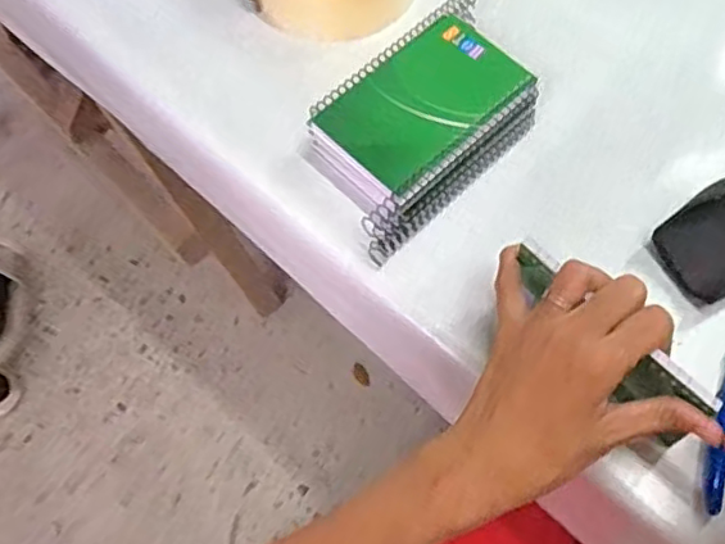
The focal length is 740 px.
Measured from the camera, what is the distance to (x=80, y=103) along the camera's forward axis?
46.36 inches

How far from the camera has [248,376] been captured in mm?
1249

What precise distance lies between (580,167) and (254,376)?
2.794ft

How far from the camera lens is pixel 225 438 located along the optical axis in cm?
121.4

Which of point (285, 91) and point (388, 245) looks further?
point (285, 91)

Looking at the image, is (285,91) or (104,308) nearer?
(285,91)

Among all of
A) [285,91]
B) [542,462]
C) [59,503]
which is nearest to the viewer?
[542,462]

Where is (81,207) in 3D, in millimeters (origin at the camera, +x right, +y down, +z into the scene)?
(-463, -114, 1327)

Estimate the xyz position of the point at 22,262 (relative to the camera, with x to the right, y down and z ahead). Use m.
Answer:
(-0.538, -0.020, 1.292)

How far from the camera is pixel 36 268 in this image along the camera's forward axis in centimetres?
129.2

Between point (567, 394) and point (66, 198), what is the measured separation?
1.162 meters

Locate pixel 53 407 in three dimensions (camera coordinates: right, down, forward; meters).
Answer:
(-0.466, 0.206, 1.241)

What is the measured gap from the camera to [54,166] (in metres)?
1.347

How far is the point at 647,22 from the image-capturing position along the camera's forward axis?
0.539 metres

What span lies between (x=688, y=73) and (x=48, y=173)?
1.144m

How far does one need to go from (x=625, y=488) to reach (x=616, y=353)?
0.109 meters

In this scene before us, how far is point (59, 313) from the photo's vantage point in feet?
4.213

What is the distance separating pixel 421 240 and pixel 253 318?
2.756 ft

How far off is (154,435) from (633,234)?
942 mm

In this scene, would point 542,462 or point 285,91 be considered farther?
point 285,91

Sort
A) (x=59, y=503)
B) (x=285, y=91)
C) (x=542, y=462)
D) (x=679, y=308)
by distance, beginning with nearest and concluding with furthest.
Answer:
(x=542, y=462), (x=679, y=308), (x=285, y=91), (x=59, y=503)

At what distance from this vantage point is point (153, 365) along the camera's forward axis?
127.0cm

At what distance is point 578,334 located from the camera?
1.151 ft
